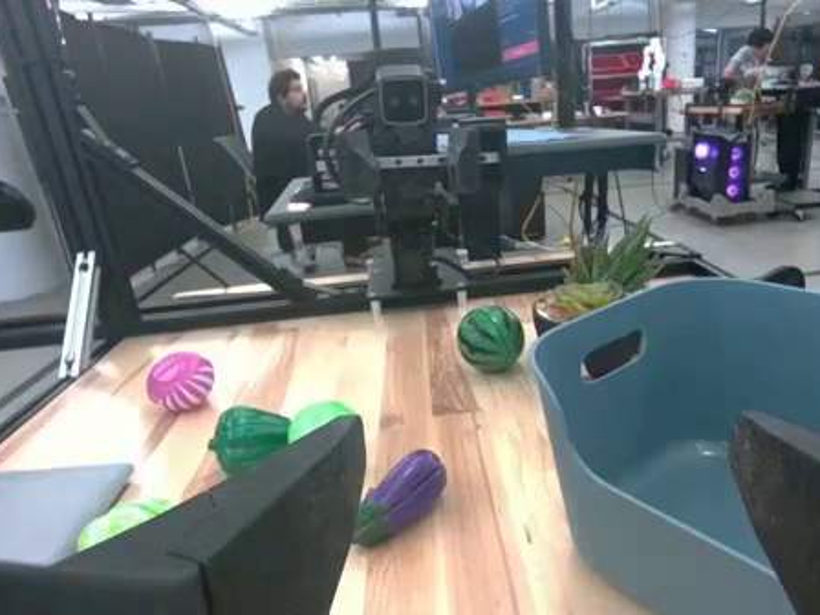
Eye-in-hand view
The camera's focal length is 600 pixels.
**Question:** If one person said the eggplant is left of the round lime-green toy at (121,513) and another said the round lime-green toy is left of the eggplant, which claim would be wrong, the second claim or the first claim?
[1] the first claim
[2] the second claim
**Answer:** 1

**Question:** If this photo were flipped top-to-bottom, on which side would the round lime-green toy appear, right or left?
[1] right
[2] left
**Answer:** 2

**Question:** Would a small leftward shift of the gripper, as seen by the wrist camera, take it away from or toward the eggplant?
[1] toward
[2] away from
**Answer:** 1

